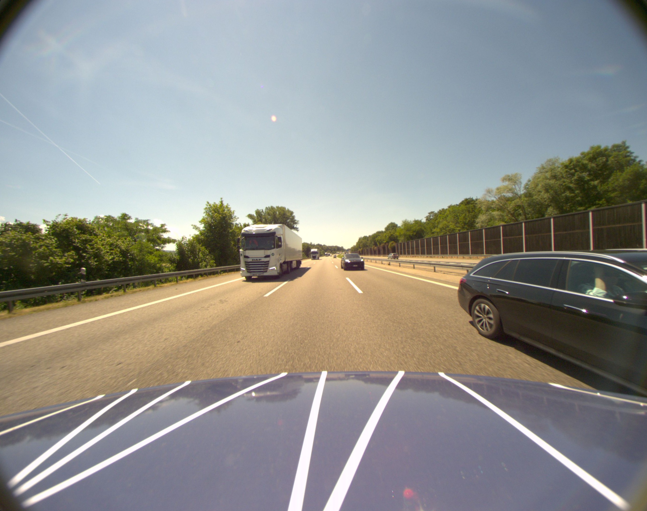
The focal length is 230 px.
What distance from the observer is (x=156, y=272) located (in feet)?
58.2

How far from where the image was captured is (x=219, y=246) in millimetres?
28010

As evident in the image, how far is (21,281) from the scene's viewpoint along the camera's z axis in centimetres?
1052

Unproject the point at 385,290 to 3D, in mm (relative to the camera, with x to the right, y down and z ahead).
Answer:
(2681, 1410, 10005)

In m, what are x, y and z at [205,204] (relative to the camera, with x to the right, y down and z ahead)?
(-15.49, -6.97, 29.58)

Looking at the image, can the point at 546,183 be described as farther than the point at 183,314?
Yes

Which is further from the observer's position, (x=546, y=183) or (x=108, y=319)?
(x=546, y=183)

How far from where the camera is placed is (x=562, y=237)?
1062 inches

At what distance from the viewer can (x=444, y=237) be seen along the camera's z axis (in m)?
53.9

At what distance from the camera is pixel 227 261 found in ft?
95.6

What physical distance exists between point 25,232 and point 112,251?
11.7 ft

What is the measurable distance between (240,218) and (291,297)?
2351cm

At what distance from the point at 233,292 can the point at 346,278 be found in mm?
7021

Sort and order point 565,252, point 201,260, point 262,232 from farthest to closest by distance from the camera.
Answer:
1. point 565,252
2. point 201,260
3. point 262,232

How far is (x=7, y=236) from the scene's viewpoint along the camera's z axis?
10.0m

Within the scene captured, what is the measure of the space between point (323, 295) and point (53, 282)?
13.9 m

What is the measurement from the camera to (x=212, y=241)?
28063 mm

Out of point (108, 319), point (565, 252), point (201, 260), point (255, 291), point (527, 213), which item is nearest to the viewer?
point (108, 319)

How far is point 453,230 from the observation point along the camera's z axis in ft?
197

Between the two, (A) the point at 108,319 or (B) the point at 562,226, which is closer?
(A) the point at 108,319

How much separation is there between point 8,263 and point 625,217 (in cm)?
4339

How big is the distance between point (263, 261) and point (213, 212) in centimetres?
1671

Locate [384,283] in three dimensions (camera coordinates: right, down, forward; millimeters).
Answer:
(3217, 1367, 12242)
